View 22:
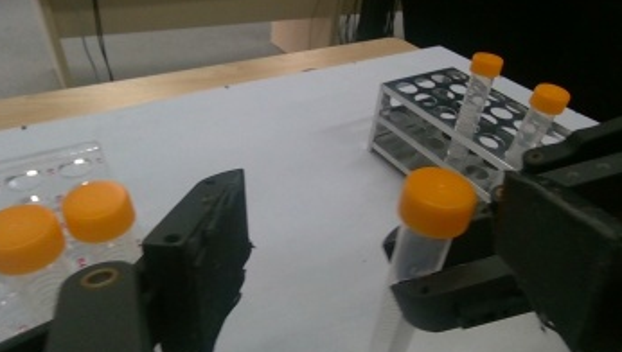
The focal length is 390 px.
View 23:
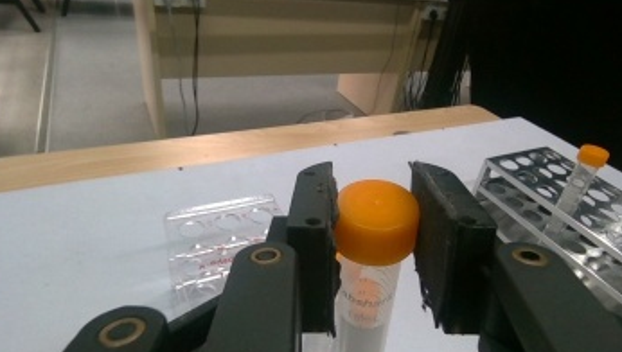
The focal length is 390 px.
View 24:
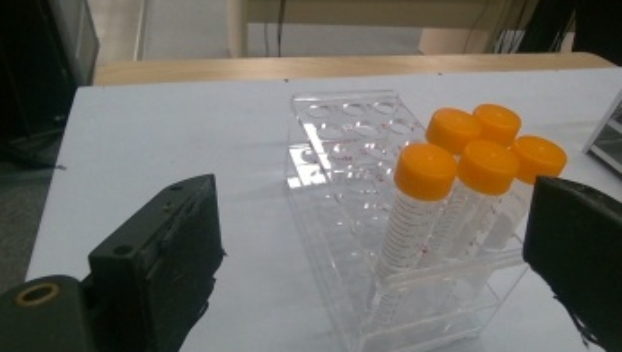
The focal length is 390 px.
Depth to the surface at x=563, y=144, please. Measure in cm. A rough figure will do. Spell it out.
thirty-nine centimetres
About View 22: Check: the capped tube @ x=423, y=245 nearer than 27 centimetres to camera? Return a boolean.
true
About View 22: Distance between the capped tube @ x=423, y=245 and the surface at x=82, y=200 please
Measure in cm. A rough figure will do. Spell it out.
eleven centimetres
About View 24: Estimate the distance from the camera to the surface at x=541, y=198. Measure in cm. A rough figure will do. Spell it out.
nine centimetres
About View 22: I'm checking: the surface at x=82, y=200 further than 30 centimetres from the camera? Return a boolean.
false
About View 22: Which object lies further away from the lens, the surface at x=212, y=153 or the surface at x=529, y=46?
the surface at x=529, y=46
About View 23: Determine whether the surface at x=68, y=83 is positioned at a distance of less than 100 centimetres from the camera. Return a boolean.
false
